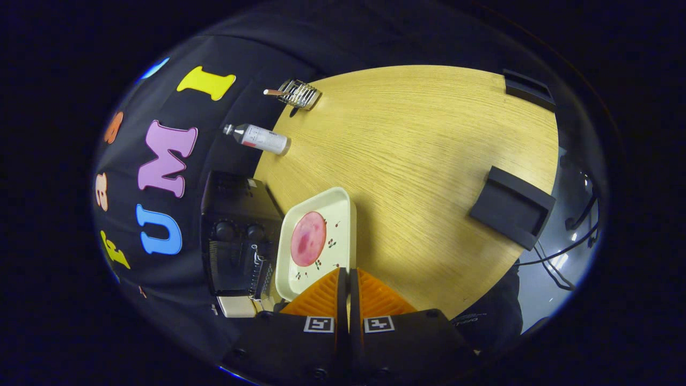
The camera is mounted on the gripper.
Question: Is the gap between the camera and point (478, 279) smaller than 7 cm? Reply YES or NO.
Answer: NO

Question: Identify whichever of the pale wood-grain table located at (418, 150) and the toaster oven located at (238, 235) lies farther from the camera.
Answer: The toaster oven is more distant.

Question: Which has the lower depth value, point (437, 137) or point (213, 236)?
Answer: The closer one is point (437, 137).

Question: Work out how far point (465, 297) is from the camera's viewpoint. Measure in cm.
Answer: Roughly 11.5 cm.

Question: between point (267, 189) and point (360, 170) which is further from camera
Answer: Point (267, 189), I'd say.

